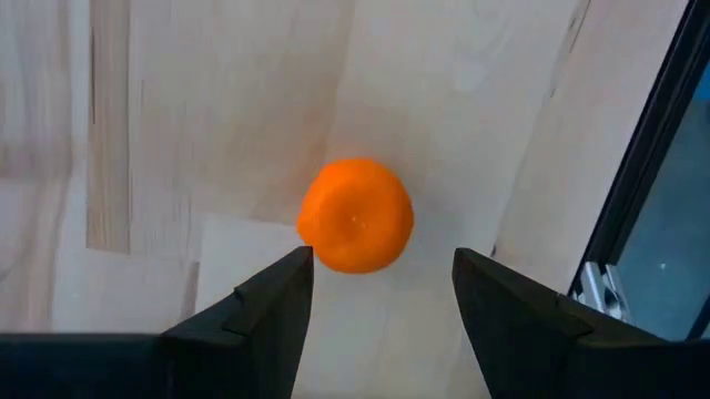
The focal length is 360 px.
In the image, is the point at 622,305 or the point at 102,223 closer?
the point at 102,223

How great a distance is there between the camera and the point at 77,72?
0.417 feet

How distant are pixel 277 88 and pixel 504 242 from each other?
0.13 metres

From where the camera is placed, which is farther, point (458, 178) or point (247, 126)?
point (458, 178)

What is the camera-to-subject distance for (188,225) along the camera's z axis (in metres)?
0.15

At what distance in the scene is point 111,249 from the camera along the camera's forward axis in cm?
14.9

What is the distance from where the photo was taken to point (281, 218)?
6.19 inches

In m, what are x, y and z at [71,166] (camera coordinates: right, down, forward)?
(-0.110, -0.014, 0.136)

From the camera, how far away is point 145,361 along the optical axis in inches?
1.34

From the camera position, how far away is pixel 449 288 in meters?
0.18

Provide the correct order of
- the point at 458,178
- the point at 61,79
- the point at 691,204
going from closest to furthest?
the point at 61,79 < the point at 458,178 < the point at 691,204

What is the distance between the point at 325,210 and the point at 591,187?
5.47 inches

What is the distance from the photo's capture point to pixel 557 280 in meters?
0.20

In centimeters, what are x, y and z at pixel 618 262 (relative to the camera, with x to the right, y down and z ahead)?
(14.2, 3.2, 19.3)

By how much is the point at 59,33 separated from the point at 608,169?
23.9 centimetres

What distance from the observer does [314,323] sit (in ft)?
0.58

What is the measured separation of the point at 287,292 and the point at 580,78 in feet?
0.53
